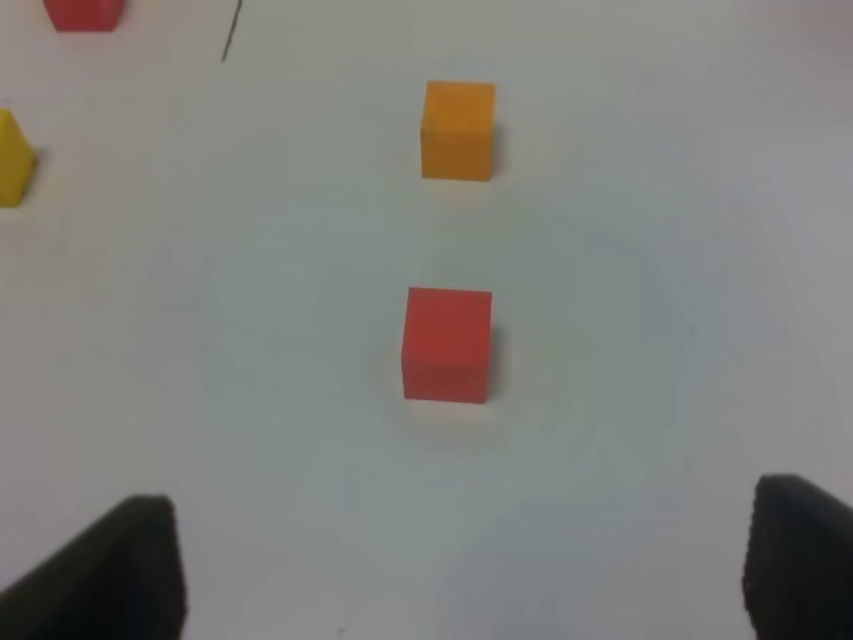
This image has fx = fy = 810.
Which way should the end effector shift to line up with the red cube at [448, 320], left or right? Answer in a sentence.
To line up with the red cube at [448, 320], the gripper must shift right.
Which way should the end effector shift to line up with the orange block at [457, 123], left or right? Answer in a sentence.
To line up with the orange block at [457, 123], the gripper must shift right.
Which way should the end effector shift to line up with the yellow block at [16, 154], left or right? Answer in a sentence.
To line up with the yellow block at [16, 154], the gripper must shift left.
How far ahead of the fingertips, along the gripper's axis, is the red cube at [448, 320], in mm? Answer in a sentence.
In the gripper's forward direction, the gap from the tips to the red cube at [448, 320] measures 246 millimeters.
